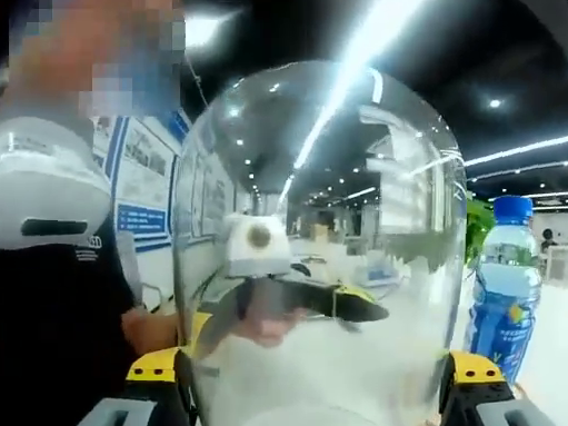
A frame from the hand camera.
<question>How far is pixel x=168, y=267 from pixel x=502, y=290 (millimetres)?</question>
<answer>3054 mm</answer>
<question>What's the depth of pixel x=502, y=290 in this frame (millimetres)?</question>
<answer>113 mm</answer>
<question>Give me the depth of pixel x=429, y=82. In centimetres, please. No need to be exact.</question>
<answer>214 cm</answer>
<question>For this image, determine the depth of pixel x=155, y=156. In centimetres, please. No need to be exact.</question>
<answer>228 cm</answer>
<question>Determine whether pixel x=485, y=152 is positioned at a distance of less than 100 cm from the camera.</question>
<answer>no</answer>
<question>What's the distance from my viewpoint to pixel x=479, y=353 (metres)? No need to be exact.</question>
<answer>0.12 m</answer>
